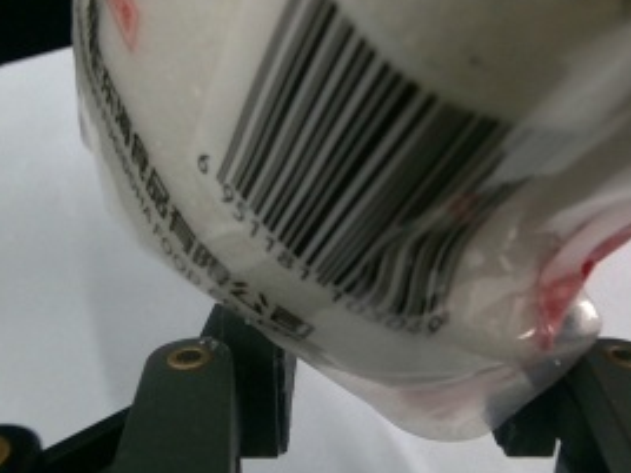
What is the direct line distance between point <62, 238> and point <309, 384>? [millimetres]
129mm.
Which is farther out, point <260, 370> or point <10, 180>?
Point <10, 180>.
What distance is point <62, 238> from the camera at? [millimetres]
219mm.
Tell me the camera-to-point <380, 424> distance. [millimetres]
146mm.
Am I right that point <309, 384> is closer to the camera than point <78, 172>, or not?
Yes.
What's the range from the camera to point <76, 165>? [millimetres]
255mm.
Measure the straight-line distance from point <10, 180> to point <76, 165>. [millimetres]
31mm.
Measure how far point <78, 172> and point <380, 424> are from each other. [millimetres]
188mm.
